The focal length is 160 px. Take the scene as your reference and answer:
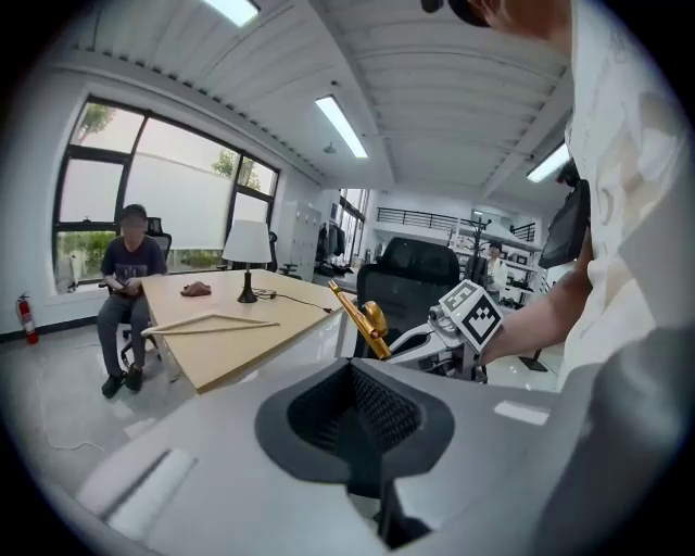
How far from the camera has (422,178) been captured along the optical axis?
3123mm

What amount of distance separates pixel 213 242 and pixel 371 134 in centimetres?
302.2

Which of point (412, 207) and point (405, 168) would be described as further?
point (412, 207)

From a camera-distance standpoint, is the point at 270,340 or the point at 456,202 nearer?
the point at 270,340

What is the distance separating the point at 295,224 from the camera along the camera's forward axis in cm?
302.0

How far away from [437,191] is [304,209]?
2.88 meters

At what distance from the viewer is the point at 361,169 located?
10.990 ft

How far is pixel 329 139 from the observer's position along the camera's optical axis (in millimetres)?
2330

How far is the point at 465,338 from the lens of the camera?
183 mm

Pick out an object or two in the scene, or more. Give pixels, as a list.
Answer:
- wooden hanger (212, 323)

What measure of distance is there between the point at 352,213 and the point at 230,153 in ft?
12.43

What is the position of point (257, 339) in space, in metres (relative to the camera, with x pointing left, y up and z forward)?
(0.274, -0.192, 0.445)

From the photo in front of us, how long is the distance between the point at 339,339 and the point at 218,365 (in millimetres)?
922

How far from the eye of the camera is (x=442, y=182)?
9.907ft

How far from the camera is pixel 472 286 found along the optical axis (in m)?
0.21

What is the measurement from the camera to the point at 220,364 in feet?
1.00

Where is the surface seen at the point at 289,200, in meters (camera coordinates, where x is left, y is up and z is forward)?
(1.264, 1.660, 3.260)

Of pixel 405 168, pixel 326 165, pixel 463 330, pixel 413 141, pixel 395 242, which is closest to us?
pixel 463 330
